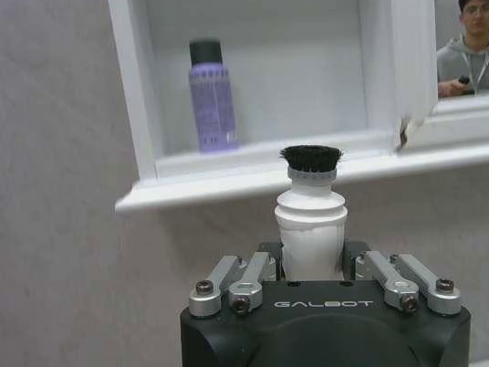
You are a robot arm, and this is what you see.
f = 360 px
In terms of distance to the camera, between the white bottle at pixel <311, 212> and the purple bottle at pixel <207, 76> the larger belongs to the purple bottle.
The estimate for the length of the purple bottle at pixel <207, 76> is 5in.
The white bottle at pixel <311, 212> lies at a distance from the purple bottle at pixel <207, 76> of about 9in.
